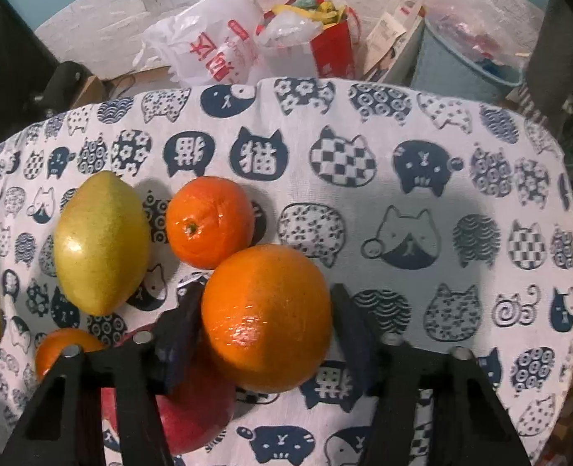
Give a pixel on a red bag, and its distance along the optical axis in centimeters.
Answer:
(331, 44), 36.2 centimeters

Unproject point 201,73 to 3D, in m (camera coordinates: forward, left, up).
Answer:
(0.466, 0.182, 0.355)

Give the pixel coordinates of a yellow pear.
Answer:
[101,243]

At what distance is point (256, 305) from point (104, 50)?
0.970m

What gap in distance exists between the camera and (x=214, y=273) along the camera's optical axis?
0.327 ft

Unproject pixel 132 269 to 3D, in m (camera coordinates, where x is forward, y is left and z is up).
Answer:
(0.119, 0.082, -0.020)

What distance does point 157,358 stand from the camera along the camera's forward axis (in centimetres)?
6.7

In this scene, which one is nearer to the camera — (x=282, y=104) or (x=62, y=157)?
(x=282, y=104)

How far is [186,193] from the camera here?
11.3cm

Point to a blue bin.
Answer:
(467, 64)

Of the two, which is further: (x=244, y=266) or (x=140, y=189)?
(x=140, y=189)

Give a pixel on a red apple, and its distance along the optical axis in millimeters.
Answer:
[194,413], 81 millimeters

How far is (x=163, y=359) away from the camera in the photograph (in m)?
0.066

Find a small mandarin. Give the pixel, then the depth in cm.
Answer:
(209,222), 10.8 cm

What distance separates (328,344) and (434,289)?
0.081 metres

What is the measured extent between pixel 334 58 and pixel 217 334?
1.604 ft

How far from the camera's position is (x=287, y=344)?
0.083 meters

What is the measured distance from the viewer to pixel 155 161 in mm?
156

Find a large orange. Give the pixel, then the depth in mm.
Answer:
(266, 318), 83 mm

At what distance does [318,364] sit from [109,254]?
0.357 feet

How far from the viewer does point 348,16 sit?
34.7 centimetres

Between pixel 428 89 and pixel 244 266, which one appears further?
pixel 428 89

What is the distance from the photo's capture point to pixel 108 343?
0.458 feet
